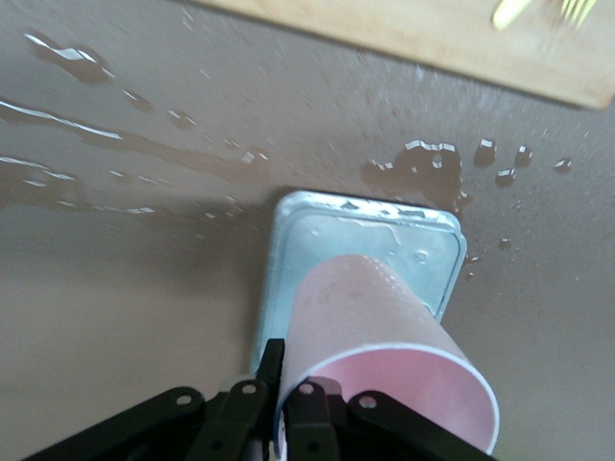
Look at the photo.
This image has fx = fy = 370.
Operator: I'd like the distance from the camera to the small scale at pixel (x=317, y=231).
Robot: Roughly 25.6 cm from the viewpoint.
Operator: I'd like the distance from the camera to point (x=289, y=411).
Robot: Roughly 10.9 cm from the viewpoint.
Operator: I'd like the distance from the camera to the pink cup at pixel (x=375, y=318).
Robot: Roughly 12.1 cm from the viewpoint.
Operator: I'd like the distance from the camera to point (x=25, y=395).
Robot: Roughly 31.8 cm from the viewpoint.
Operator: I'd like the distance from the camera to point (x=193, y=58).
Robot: Roughly 23.9 cm from the viewpoint.
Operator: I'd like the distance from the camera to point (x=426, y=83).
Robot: Roughly 26.6 cm from the viewpoint.
